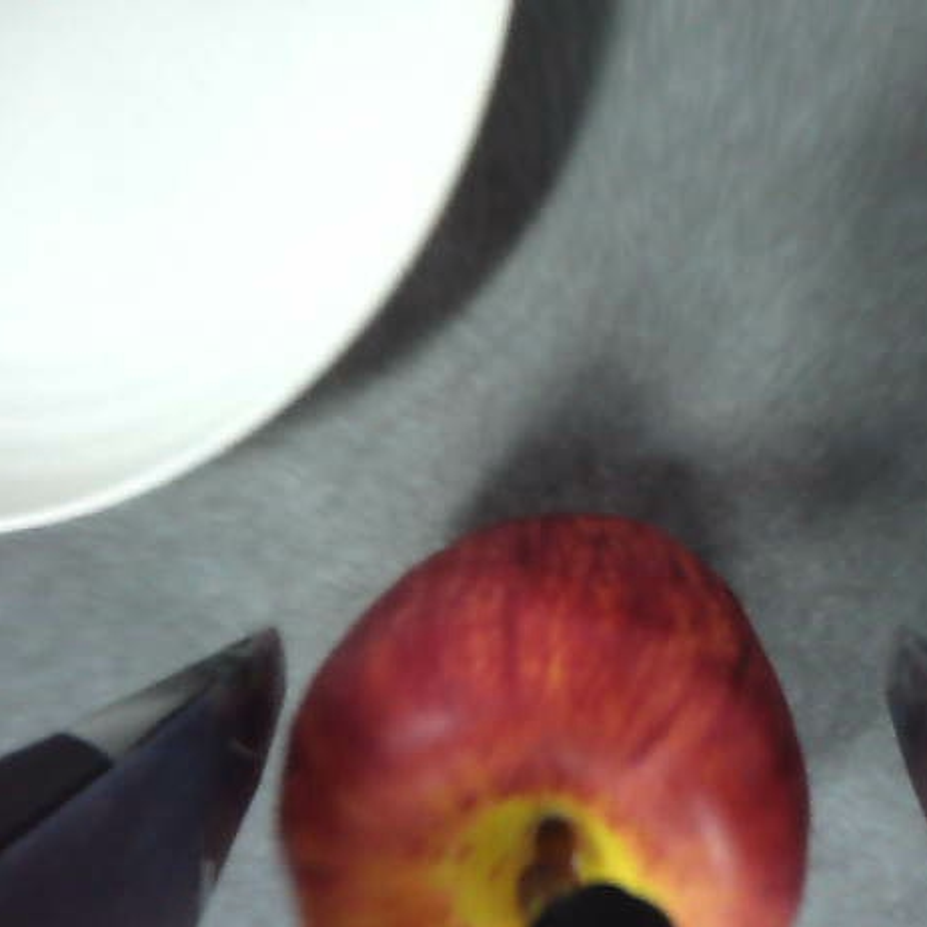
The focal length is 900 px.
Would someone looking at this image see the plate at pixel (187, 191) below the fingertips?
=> No.
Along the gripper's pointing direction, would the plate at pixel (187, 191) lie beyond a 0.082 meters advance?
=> No.
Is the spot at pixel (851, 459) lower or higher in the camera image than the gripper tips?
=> Higher.
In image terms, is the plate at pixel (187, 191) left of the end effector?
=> Yes.
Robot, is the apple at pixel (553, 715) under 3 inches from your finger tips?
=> Yes.
